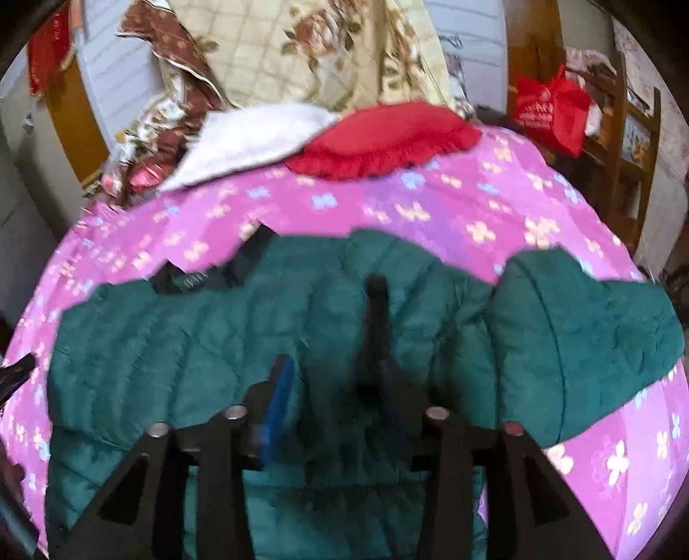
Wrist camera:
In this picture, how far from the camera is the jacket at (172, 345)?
roughly 18.2 cm
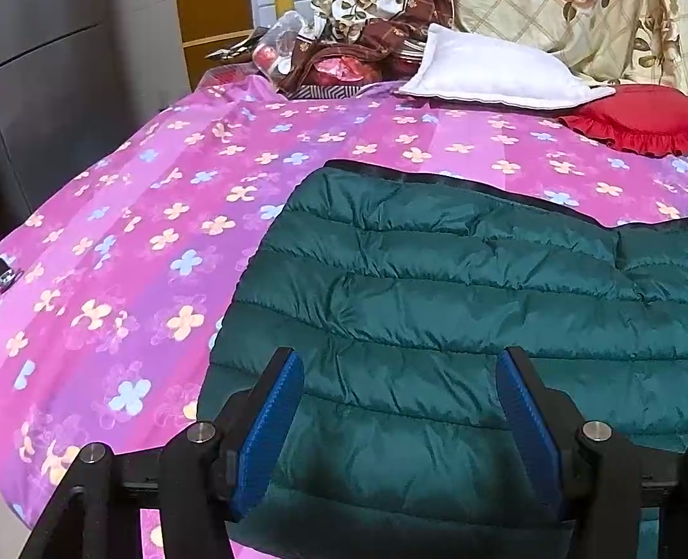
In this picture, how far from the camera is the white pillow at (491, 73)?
roughly 66.9 cm
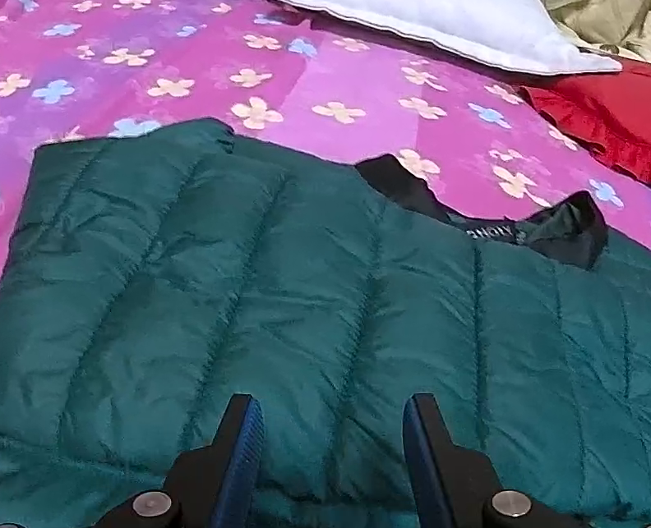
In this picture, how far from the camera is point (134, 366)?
roughly 16.2 cm
